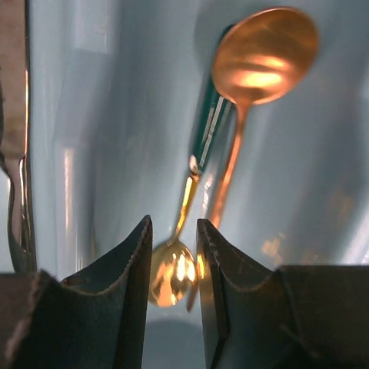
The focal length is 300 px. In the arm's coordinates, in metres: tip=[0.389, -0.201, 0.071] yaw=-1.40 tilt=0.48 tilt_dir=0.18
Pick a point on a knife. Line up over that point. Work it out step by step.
Knife: pixel (15, 131)
Going straight down, the gripper lands at: (177, 189)
Error right in the picture: about -0.097 m
Error up in the picture: about 0.035 m
Picture right, in the arm's axes = (cos(yaw), sin(yaw)) = (cos(-1.40), sin(-1.40)) = (0.170, -0.985)
Picture up, in the arm's axes = (-sin(yaw), cos(yaw)) = (0.985, 0.170)
Move = error right * picture right + error up * picture up = -0.097 * (0.170, -0.985) + 0.035 * (0.985, 0.170) = (0.018, 0.101) m
New position = tip + move = (0.389, -0.201) + (0.018, 0.101) = (0.407, -0.100) m
Distance to move = sqrt(0.018^2 + 0.101^2) = 0.103 m
Lined up to begin with (within 0.02 m)? 0.103 >= 0.02, so no
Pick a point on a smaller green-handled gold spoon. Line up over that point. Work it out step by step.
Smaller green-handled gold spoon: pixel (171, 272)
Going straight down, the gripper lands at: (177, 189)
Error right in the picture: about -0.004 m
Error up in the picture: about -0.058 m
Picture right, in the arm's axes = (cos(yaw), sin(yaw)) = (cos(-1.40), sin(-1.40)) = (0.170, -0.985)
Picture up, in the arm's axes = (-sin(yaw), cos(yaw)) = (0.985, 0.170)
Move = error right * picture right + error up * picture up = -0.004 * (0.170, -0.985) + (-0.058) * (0.985, 0.170) = (-0.058, -0.006) m
New position = tip + move = (0.389, -0.201) + (-0.058, -0.006) = (0.331, -0.207) m
Distance to move = sqrt((-0.058)^2 + (-0.006)^2) = 0.058 m
Lined up to begin with (within 0.02 m)? 0.058 >= 0.02, so no
